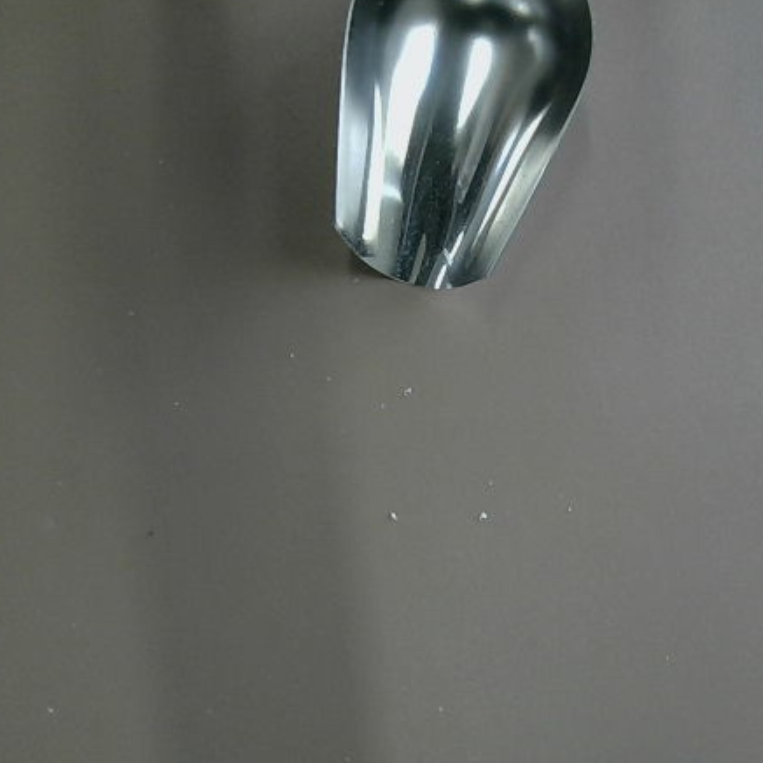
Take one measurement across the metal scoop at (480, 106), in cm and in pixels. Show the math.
True size: about 9.3 cm
Edges: (340, 99), (574, 111)
Apparent size = sqrt((574 - 340)^2 + (111 - 99)^2) = 234 px
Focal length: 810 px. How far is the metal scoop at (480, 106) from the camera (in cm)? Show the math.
Distance = focal length * true size / apparent size = 810 * 9.3 / 234 = 32.2 cm
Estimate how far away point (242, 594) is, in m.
0.35
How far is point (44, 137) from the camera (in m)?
0.35
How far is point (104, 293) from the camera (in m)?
0.35
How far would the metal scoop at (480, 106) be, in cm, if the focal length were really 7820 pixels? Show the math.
Distance = focal length * true size / apparent size = 7820 * 9.3 / 234 = 310.8 cm
